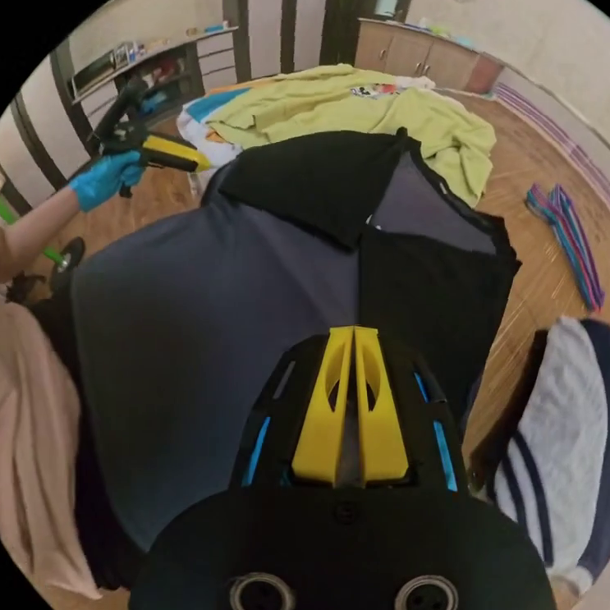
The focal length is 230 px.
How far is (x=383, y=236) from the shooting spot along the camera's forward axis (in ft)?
1.08

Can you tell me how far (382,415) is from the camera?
66 millimetres

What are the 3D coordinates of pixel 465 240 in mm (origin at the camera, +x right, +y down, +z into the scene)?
(279, -122, 337)

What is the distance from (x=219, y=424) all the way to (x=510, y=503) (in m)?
0.33

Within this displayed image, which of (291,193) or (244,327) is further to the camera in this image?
(291,193)

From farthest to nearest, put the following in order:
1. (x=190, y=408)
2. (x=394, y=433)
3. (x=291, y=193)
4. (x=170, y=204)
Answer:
(x=170, y=204) → (x=291, y=193) → (x=190, y=408) → (x=394, y=433)

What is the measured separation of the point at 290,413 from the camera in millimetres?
72

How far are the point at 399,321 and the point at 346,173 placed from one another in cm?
27.2

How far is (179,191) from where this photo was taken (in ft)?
4.35

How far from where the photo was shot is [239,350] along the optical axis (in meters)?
0.27

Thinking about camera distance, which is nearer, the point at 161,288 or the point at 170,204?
the point at 161,288

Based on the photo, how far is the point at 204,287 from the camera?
30.4cm

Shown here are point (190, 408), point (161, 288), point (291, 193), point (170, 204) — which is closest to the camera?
point (190, 408)

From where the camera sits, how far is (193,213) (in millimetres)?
360

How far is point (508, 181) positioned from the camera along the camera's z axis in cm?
46.0

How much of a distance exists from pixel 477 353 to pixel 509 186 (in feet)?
1.90

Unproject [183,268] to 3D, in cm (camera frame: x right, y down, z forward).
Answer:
(-17.8, -5.5, 31.7)

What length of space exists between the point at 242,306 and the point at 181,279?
107mm

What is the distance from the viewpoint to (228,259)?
12.66 inches

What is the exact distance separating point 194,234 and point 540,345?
62.4 cm

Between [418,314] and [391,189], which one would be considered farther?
[391,189]

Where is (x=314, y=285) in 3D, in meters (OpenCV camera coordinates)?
(0.012, -0.026, 0.302)

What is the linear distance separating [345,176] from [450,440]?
40.9cm
